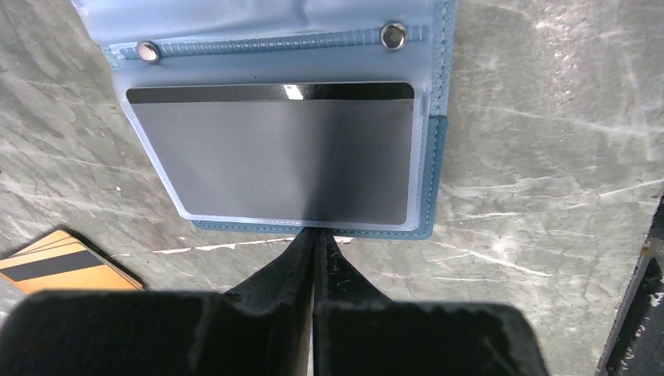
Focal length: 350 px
From where the picture was taken, the point at <201, 125> is about 10.9 centimetres away.
The straight-line distance between the point at <175, 117> and the point at <351, 77> is 5.7 centimetres.
Between the point at <178, 170> and the point at <30, 267>, the one that lies farther from the camera is the point at <30, 267>.
